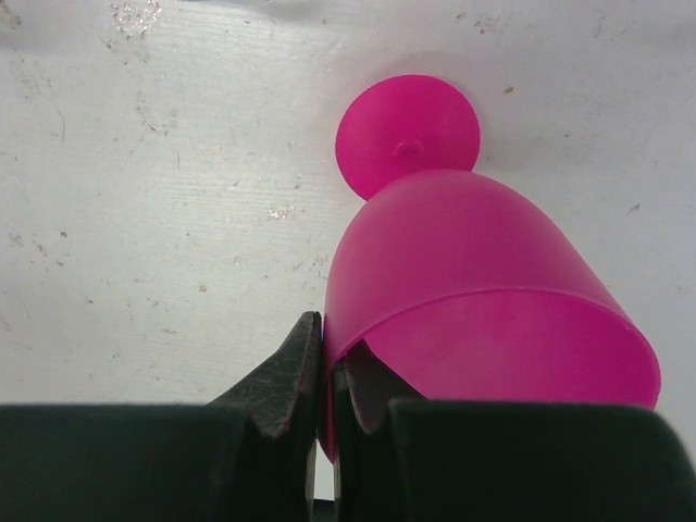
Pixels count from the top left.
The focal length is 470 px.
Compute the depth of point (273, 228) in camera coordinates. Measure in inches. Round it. 12 in
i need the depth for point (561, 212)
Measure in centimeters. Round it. 29 cm
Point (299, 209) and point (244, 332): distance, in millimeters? 100 mm
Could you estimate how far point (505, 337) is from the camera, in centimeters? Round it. 16 cm
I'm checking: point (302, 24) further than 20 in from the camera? no
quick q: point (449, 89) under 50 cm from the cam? yes
